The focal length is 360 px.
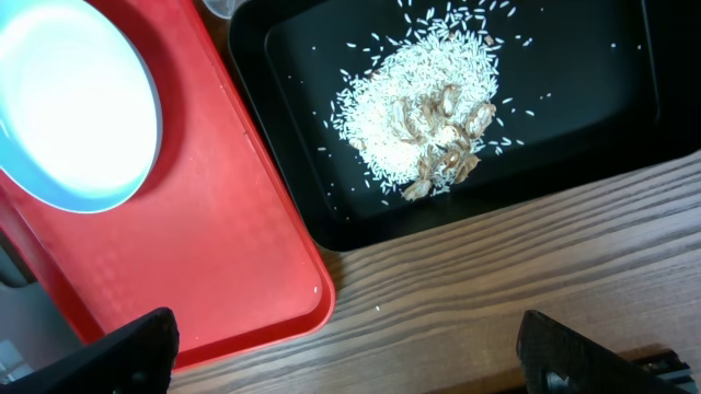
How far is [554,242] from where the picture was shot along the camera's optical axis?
0.281 metres

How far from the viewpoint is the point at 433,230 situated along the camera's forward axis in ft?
0.970

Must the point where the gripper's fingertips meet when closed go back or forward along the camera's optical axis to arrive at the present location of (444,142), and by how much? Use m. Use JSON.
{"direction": "forward", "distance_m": 0.172}

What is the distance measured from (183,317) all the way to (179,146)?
18.2 centimetres

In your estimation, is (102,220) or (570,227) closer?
(570,227)

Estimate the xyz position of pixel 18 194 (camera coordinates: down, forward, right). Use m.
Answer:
(-0.002, 0.356, -0.333)

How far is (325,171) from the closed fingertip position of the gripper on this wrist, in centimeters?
20.8

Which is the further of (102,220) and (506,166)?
(102,220)

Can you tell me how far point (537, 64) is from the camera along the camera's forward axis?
0.803 ft

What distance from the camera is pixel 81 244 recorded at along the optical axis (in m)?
0.362

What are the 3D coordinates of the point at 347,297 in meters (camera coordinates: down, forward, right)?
(0.093, 0.328, 0.001)

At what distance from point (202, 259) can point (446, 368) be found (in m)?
0.254

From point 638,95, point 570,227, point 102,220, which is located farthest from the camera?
point 102,220

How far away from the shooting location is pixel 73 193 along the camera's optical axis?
0.337m

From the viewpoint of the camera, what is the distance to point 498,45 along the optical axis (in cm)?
24.5

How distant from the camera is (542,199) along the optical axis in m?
0.273

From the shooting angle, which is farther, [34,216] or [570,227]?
[34,216]

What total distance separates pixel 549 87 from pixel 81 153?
1.301 feet

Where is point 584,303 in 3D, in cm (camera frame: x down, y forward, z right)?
(8.9, 29.1, 19.6)

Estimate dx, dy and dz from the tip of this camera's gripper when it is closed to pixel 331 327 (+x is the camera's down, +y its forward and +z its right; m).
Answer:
(0.092, 0.246, -0.015)

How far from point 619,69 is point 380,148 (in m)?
0.170

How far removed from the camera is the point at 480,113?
0.844ft

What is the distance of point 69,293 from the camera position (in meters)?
0.382

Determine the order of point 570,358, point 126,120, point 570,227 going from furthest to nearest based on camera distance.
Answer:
point 126,120
point 570,227
point 570,358

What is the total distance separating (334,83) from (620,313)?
0.297 metres

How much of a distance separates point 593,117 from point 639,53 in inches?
1.85

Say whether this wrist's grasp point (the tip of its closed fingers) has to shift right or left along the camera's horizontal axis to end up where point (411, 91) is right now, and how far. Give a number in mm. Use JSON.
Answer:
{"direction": "right", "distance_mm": 47}
